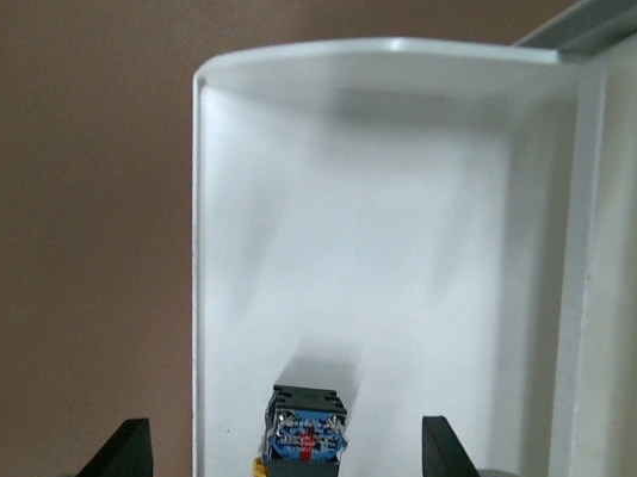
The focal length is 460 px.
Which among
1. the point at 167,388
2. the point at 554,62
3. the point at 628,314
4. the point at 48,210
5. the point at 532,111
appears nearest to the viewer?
the point at 554,62

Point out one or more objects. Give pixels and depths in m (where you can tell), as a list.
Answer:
- button (285,476): 0.208 m
- side wall (204,270)

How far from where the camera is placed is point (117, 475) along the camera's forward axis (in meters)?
0.122

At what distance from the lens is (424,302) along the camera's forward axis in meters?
0.244

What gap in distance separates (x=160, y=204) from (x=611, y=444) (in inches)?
12.68

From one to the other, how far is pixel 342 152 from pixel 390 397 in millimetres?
133

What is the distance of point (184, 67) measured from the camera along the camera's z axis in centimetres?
35.0

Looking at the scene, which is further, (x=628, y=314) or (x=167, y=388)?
(x=167, y=388)

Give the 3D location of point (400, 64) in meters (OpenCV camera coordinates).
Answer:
(0.032, -0.068, 0.185)

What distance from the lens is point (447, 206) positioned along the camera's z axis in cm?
24.0

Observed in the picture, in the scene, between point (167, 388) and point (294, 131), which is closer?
point (294, 131)

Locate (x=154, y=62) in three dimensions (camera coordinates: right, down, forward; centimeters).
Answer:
(-12.2, -13.0, 34.6)

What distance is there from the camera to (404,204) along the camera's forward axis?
237 mm

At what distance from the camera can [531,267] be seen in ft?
0.803

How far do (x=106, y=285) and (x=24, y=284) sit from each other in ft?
0.196

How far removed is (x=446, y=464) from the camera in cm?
11.6

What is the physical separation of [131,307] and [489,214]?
0.271 metres

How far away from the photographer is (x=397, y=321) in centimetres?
24.3
